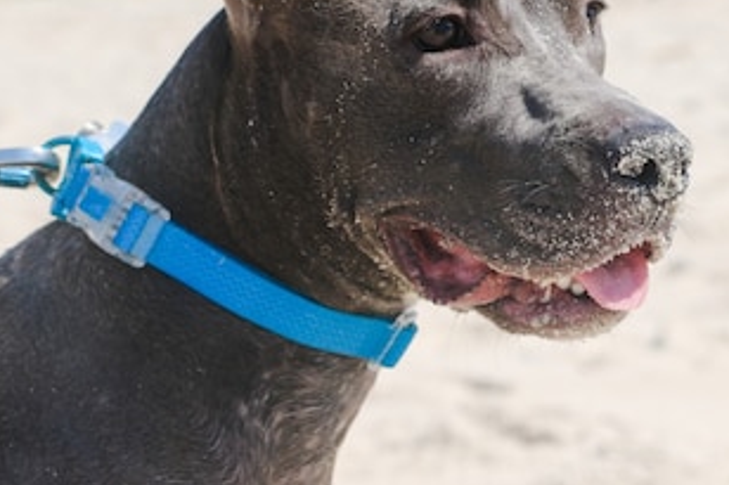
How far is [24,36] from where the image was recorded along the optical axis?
63.9 feet

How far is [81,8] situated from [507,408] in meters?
17.5

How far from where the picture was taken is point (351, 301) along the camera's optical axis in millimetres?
3190

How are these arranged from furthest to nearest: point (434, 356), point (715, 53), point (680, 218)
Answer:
1. point (715, 53)
2. point (434, 356)
3. point (680, 218)

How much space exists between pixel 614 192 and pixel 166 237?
28.8 inches

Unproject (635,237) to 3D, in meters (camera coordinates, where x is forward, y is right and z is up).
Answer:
(2.89, 0.40, 0.01)

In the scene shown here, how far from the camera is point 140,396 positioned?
10.1ft

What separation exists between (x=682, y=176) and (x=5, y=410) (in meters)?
1.09

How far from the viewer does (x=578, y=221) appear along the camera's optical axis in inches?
113

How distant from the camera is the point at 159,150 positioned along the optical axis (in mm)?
3249

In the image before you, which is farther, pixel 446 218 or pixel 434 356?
pixel 434 356

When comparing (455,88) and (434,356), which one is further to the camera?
(434,356)

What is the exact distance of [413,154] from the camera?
3.04 m

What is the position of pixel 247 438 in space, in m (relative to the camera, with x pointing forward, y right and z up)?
(3.11, -0.18, -0.31)

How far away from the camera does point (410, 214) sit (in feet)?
10.0

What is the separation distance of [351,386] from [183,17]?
52.5 ft

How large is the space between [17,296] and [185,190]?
316mm

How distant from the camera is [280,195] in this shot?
3125 mm

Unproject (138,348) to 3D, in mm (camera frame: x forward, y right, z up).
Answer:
(3089, -350, -165)

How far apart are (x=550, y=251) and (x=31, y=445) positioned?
33.0 inches

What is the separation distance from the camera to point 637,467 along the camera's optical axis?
17.3 feet

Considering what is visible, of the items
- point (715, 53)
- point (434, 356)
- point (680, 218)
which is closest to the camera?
point (680, 218)

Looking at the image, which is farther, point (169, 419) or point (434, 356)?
point (434, 356)
